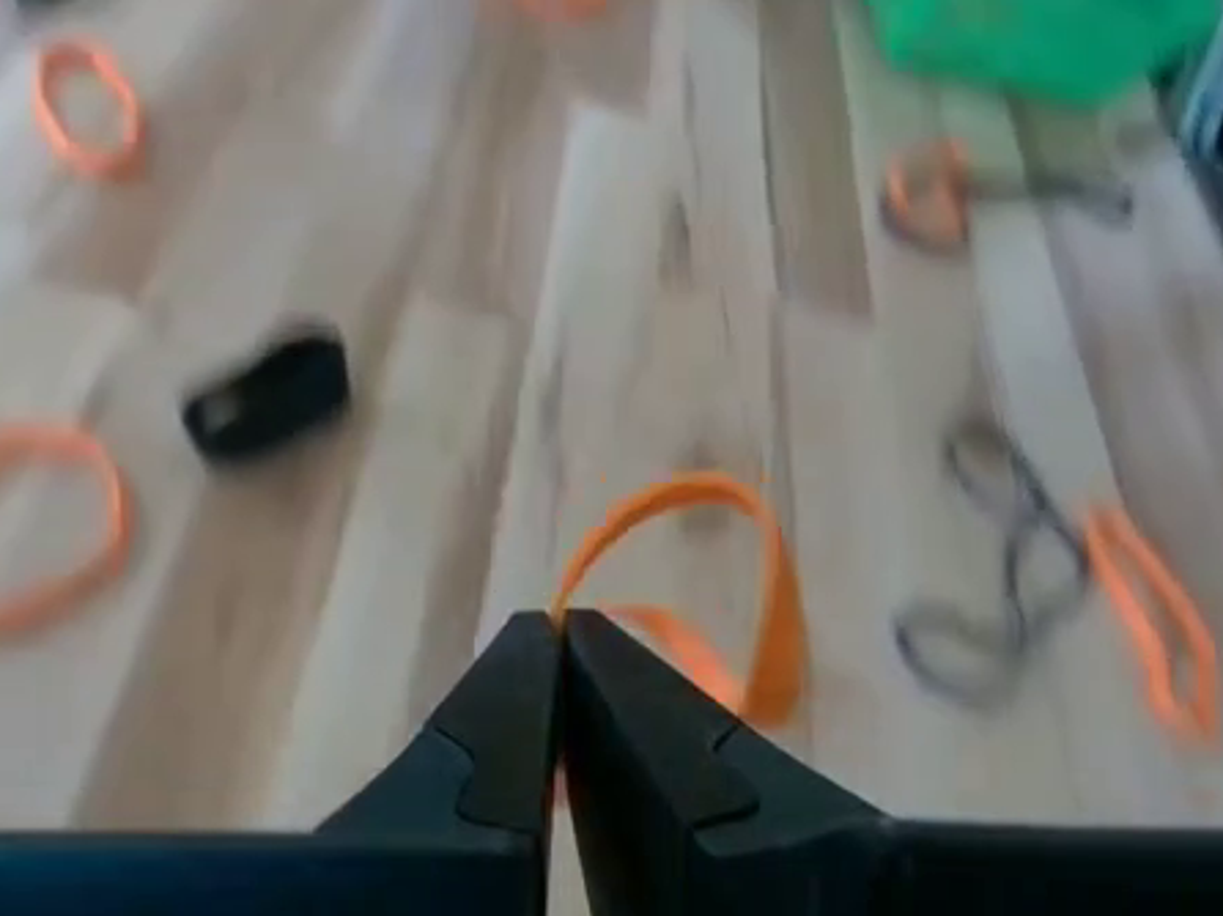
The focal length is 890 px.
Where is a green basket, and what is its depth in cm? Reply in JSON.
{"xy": [1057, 50], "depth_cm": 43.6}
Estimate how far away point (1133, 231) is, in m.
0.410
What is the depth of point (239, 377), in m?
0.262
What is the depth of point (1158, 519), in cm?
31.5
